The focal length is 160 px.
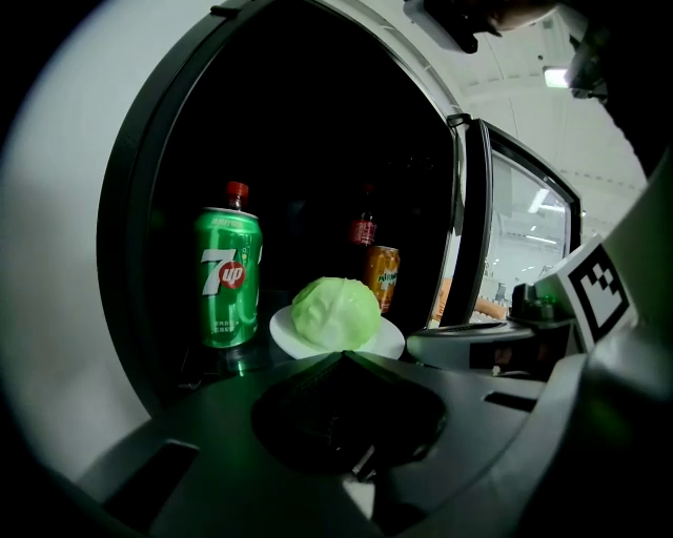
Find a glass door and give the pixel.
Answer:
(521,243)

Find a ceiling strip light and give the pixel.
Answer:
(554,77)

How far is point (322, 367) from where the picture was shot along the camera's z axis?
8.1 cm
